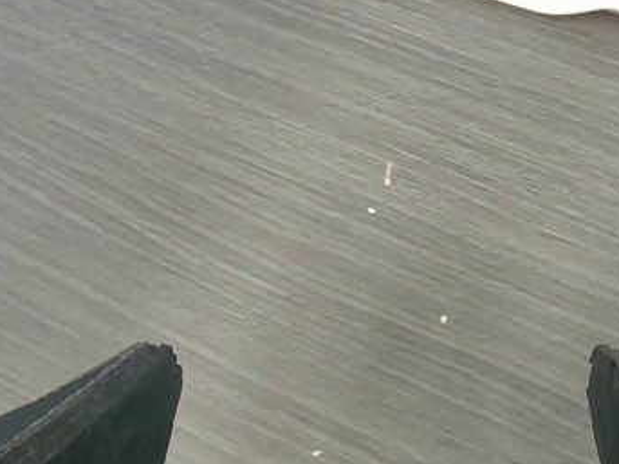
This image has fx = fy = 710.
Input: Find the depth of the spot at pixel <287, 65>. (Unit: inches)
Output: 13.0
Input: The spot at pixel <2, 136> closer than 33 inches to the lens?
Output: yes
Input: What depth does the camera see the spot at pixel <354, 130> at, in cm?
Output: 31.4
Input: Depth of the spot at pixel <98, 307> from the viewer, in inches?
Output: 12.4
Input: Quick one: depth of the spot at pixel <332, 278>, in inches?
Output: 11.6
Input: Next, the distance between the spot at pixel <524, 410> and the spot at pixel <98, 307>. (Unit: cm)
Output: 18.3
